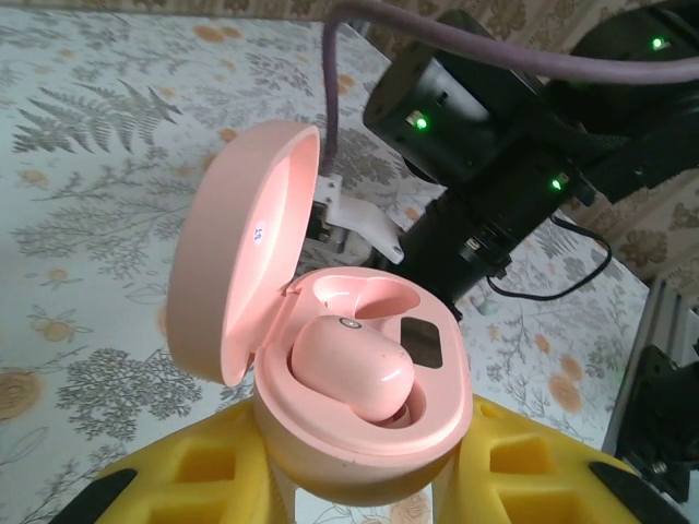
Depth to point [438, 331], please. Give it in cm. approximately 9.0 cm
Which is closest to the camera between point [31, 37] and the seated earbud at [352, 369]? the seated earbud at [352, 369]
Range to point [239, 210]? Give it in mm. approximately 61 mm
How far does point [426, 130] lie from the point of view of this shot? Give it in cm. approximately 20.4 cm
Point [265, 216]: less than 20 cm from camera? yes
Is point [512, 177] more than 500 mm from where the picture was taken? no
